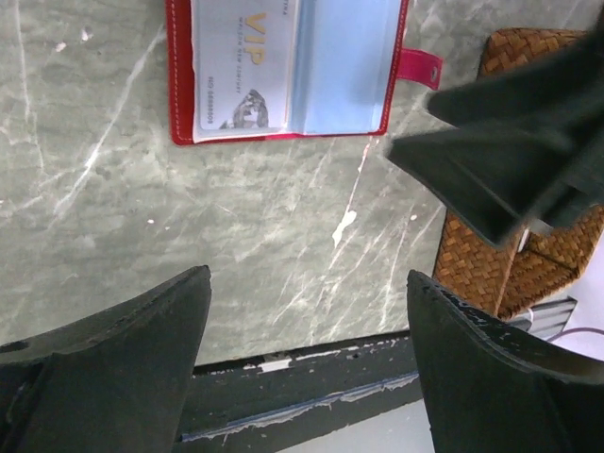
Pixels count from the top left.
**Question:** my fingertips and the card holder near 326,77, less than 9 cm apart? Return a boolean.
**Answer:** False

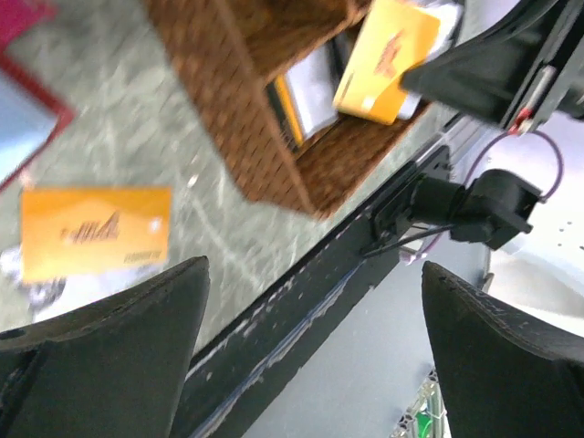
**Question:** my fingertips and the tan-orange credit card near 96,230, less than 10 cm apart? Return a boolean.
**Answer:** False

